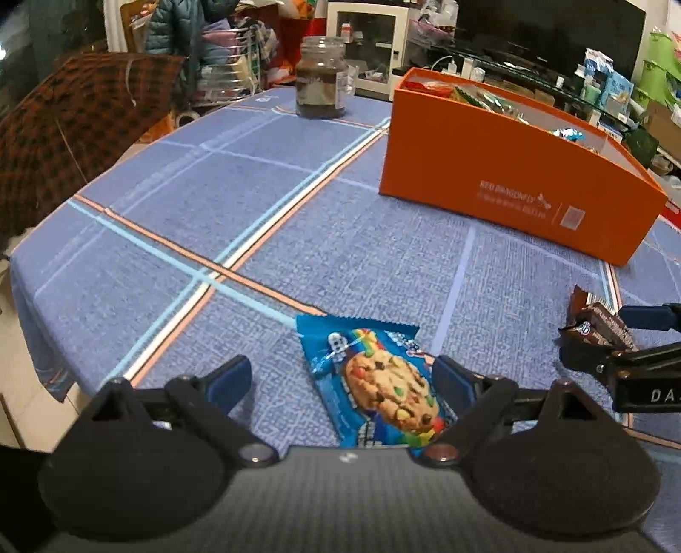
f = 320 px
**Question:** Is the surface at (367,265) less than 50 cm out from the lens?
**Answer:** yes

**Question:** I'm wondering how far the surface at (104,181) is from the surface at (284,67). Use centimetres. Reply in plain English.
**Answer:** distance from the surface at (284,67) to the surface at (104,181) is roughly 156.5 cm

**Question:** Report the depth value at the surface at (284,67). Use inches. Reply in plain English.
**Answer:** In camera coordinates, the surface at (284,67) has a depth of 57.0 in.

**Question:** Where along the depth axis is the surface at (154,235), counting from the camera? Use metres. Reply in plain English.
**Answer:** Along the camera's viewing axis, the surface at (154,235) is 0.239 m out.

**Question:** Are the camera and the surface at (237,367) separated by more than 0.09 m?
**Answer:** yes

